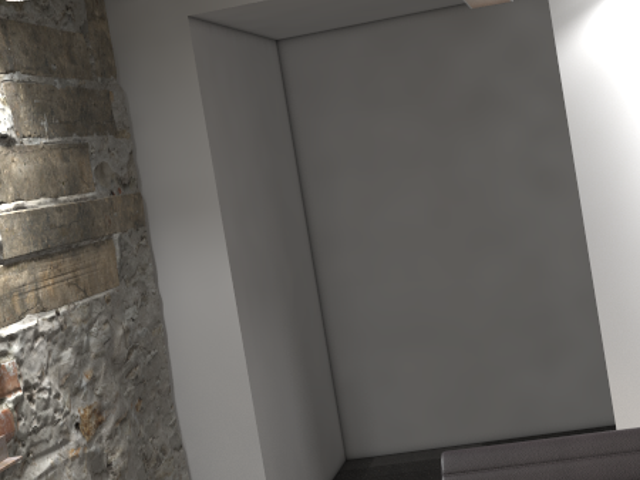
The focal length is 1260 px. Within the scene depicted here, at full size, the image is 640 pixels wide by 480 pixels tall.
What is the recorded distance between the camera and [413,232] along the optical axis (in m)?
5.88

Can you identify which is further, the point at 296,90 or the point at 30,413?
the point at 296,90

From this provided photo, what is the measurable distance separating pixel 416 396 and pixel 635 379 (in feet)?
5.61

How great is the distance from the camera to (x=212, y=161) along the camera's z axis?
464 centimetres

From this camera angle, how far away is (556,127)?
18.7 feet

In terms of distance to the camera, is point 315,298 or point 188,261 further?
point 315,298

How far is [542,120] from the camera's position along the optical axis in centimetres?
572

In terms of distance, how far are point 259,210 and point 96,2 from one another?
3.67 feet

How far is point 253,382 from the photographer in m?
4.73

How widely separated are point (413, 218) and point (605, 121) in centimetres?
167

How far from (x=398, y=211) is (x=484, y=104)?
637 millimetres

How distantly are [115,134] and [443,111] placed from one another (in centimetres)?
183

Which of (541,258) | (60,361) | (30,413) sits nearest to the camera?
(30,413)

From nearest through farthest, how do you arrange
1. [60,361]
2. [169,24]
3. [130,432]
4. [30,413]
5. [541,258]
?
1. [30,413]
2. [60,361]
3. [130,432]
4. [169,24]
5. [541,258]

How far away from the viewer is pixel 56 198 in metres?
3.97

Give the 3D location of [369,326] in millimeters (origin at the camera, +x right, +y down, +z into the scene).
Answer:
(234, 408, 5965)

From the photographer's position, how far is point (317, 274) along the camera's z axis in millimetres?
5994

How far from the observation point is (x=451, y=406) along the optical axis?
592 cm

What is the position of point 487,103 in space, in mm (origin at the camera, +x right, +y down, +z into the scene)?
(770, -630, 5759)

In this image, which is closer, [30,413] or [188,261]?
[30,413]

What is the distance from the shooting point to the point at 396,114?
230 inches

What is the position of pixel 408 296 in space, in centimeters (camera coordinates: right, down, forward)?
(42, 27, 592)

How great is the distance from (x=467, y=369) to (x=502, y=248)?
0.59m
